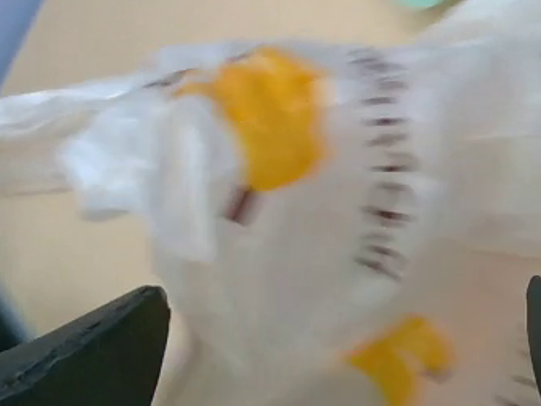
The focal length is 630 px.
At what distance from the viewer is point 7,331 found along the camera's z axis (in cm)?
64.9

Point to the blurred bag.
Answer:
(381, 226)

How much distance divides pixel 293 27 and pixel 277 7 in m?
0.030

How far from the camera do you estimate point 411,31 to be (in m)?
0.448

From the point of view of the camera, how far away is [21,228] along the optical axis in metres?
0.681

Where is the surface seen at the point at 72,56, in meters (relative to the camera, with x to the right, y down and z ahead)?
(-0.206, -0.155, 0.704)

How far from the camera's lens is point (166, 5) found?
628 mm

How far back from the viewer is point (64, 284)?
0.617 metres

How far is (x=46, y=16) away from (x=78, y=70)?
0.110m

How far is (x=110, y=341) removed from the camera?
123 mm

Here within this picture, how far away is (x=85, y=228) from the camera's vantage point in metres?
0.617

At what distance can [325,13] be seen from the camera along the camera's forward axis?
501 mm

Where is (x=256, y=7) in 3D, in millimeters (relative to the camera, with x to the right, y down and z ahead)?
(-10, -168, 550)

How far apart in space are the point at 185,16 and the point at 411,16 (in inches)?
9.46
